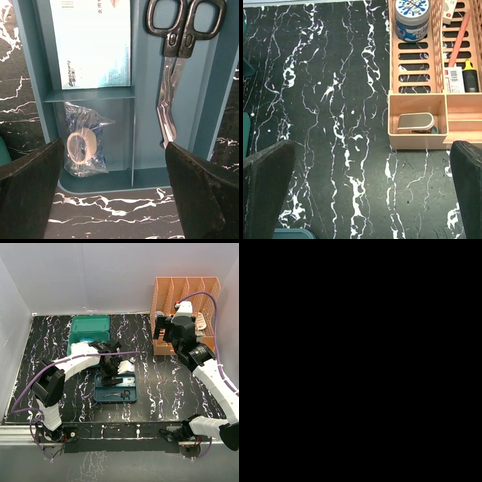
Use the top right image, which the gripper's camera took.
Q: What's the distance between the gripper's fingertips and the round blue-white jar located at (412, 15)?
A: Around 363 millimeters, I'd say.
